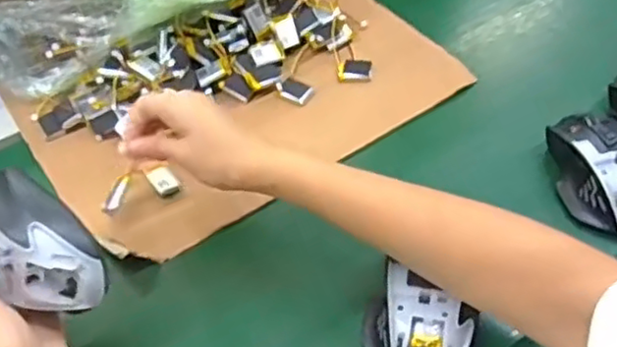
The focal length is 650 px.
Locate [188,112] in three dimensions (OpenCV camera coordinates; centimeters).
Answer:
(-8.7, -4.3, 47.1)

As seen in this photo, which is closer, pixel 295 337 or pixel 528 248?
pixel 528 248

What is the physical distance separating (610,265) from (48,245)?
0.31m

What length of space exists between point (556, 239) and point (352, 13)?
1.254 feet

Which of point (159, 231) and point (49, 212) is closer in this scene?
point (49, 212)

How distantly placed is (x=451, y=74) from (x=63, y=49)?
0.36m

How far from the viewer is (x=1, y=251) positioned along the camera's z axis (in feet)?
1.25

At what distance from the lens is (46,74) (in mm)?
615

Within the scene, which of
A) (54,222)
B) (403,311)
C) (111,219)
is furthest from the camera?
(111,219)

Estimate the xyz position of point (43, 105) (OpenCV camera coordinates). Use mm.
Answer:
(-249, -63, 615)

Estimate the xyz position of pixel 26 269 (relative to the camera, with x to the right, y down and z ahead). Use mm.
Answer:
(-166, 57, 381)

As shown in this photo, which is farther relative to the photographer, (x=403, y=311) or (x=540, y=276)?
(x=403, y=311)

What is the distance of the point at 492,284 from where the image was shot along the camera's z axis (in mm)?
386

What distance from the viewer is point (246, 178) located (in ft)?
1.45

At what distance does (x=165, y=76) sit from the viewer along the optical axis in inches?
23.52

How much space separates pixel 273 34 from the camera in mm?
652

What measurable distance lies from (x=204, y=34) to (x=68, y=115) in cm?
14.9

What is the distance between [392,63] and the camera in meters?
0.63

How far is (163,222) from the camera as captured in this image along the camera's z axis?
543mm

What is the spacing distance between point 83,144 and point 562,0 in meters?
0.79

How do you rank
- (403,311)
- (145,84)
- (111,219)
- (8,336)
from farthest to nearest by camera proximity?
1. (145,84)
2. (111,219)
3. (403,311)
4. (8,336)

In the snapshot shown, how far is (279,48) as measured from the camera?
649 mm

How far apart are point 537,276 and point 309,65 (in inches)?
13.28
